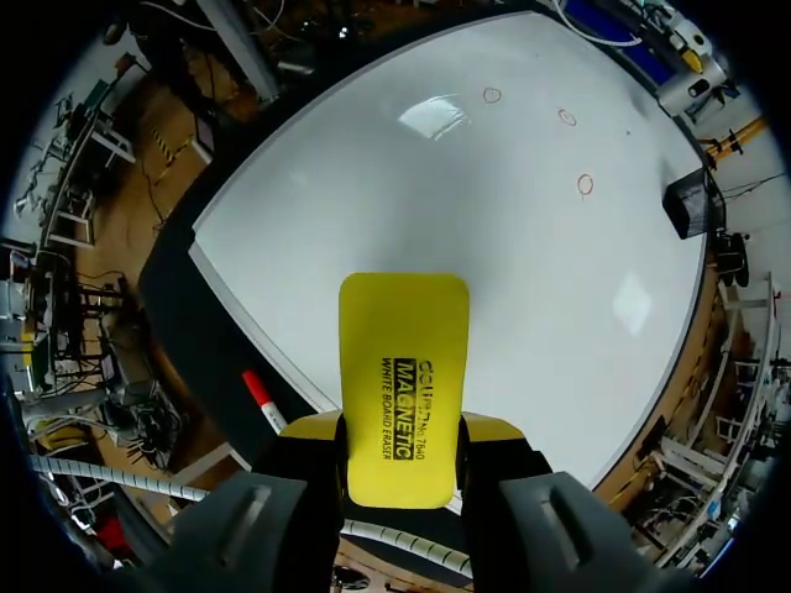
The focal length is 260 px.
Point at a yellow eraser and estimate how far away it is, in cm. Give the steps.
Position in the image: (404, 321)
Opposite edges: (342, 391), (461, 391)
Size in pixels = 461 - 342 = 119 px
Actual size: about 4.7 cm
Depth = focal length * actual size / size in pixels = 260 * 4.7 / 119 = 10.3 cm
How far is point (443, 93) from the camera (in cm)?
23.1
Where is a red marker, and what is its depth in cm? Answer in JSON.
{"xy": [253, 383], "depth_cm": 21.5}
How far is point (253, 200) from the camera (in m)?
0.230
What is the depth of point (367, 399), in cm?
9.7
